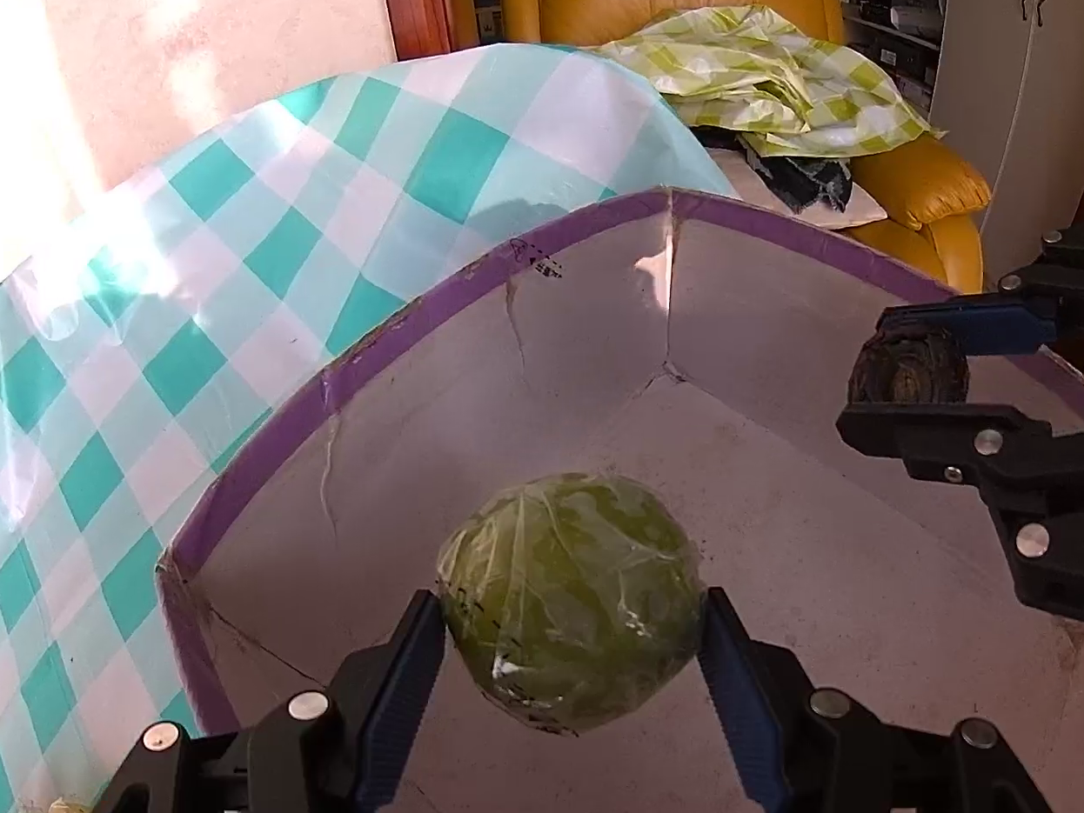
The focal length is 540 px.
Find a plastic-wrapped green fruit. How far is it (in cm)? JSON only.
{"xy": [572, 585], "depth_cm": 9.5}
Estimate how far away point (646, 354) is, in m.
0.278
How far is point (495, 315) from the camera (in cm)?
19.7
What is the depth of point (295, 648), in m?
0.173
